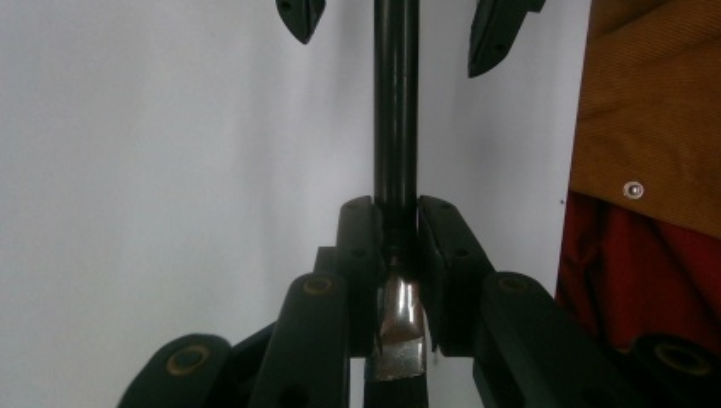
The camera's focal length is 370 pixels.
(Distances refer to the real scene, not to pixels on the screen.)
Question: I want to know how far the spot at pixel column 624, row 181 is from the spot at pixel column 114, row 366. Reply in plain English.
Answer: A string stretched from the spot at pixel column 624, row 181 to the spot at pixel column 114, row 366 would measure 0.284 m.

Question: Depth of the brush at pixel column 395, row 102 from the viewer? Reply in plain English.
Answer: The picture puts the brush at pixel column 395, row 102 at a depth of 0.080 m.

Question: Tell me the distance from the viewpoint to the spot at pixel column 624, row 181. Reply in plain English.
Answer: Along the camera's viewing axis, the spot at pixel column 624, row 181 is 0.220 m out.

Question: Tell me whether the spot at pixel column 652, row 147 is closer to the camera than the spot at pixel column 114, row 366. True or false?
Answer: False.

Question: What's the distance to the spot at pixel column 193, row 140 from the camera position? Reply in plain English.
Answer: From the lens, the spot at pixel column 193, row 140 is about 0.164 m away.

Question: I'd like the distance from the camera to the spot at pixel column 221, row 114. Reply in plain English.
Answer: The z-distance from the camera to the spot at pixel column 221, row 114 is 0.166 m.

